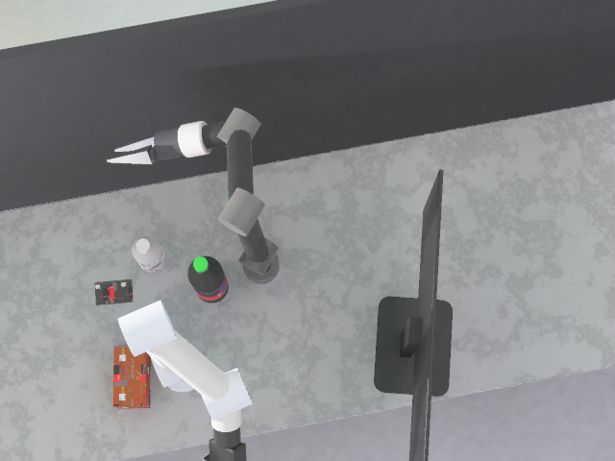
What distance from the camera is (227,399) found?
241.5 cm

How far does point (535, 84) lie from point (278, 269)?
97.1 centimetres

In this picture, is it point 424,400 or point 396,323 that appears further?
point 396,323

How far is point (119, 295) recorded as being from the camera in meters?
2.842

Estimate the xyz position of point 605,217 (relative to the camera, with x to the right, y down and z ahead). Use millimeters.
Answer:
(695, -30, 2876)

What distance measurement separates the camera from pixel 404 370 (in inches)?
110.06

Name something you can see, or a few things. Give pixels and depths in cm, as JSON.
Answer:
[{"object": "box", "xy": [131, 378], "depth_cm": 272.1}, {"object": "bottle", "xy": [148, 254], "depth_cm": 272.3}]

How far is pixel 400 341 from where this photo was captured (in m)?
2.809

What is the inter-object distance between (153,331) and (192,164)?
1.264 m

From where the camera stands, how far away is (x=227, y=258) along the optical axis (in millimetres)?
2859

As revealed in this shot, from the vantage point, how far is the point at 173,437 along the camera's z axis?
2.777m

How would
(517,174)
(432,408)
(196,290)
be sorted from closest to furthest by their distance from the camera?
(196,290)
(517,174)
(432,408)

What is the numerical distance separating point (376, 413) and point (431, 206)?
1.079 meters

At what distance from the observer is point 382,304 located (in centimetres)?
282.6

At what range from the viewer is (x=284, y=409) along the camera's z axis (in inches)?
109.78

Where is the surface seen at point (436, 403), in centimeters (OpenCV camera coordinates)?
(36.1, 48.4, 344.9)

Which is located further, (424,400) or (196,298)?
(196,298)

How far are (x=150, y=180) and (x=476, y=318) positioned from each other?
3.766 ft
